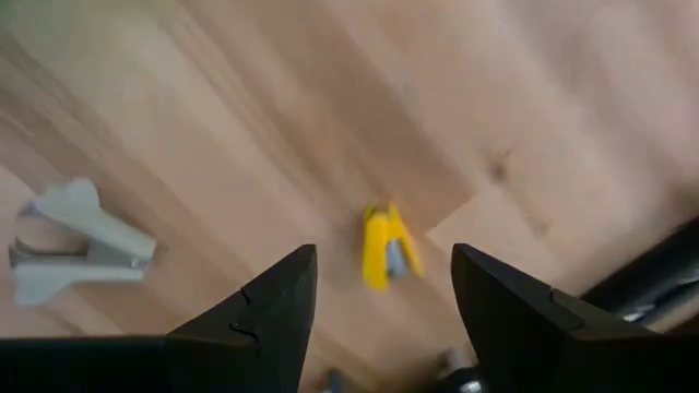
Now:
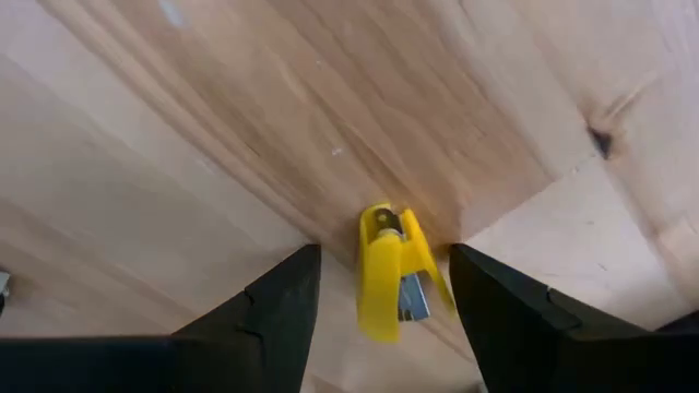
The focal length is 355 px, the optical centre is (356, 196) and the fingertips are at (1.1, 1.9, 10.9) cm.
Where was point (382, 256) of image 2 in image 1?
[375, 230]
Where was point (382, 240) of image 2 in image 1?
[377, 221]
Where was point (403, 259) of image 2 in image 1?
[388, 232]
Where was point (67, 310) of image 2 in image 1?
[180, 270]
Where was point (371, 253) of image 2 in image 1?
[369, 228]
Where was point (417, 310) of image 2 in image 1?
[398, 268]
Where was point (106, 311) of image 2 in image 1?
[205, 269]
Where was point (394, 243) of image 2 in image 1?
[383, 221]
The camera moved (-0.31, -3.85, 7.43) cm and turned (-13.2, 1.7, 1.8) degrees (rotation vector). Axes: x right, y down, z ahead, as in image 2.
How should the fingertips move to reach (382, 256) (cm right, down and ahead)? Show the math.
Same point in image 1: (375, 230)
Lens distortion: small
Corrected for the turn = (375, 230) rotated by (13.2, -1.7, -1.8) degrees = (364, 147)
Disparity in y = 147 − 256 = -109 px
Pixels from centre = 147 − 196 = -49 px
Depth = (focal length × move down − pixels from centre × move ahead) ÷ disparity = (355 × (-3.85) − (-49) × 7.43) ÷ (-109) = (-1366.75 − (-364.07)) ÷ (-109) = -1002.68 ÷ (-109) = 9.2 cm
Right of the camera = (x − centre x) × depth ÷ focal length = (382 − 356) × 9.2 ÷ 355 = 0.7 cm
Down from the camera = (y − centre y) × depth ÷ focal length = (256 − 196) × 9.2 ÷ 355 = 1.6 cm
Offset = (right, down, depth) − fingertips = (0.7, 1.6, 9.2) − (1.1, 1.9, 10.9) = (-0.4, -0.3, -1.7) cm
Between the fingers? yes
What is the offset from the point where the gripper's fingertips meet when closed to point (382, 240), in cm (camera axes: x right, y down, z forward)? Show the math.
Same point in image 1: (377, 221)
Lens distortion: small
Corrected for the turn = (377, 221) rotated by (13.2, -1.7, -1.8) degrees = (366, 138)
Disparity in y = 138 − 240 = -102 px
Pixels from centre = 138 − 196 = -58 px
Depth = (focal length × move down − pixels from centre × move ahead) ÷ disparity = (355 × (-3.85) − (-58) × 7.43) ÷ (-102) = (-1366.75 − (-430.94)) ÷ (-102) = -935.81 ÷ (-102) = 9.2 cm
Right of the camera = (x − centre x) × depth ÷ focal length = (382 − 356) × 9.2 ÷ 355 = 0.7 cm
Down from the camera = (y − centre y) × depth ÷ focal length = (240 − 196) × 9.2 ÷ 355 = 1.1 cm
Offset = (right, down, depth) − fingertips = (0.7, 1.1, 9.2) − (1.1, 1.9, 10.9) = (-0.4, -0.8, -1.7) cm
Between the fingers? maybe
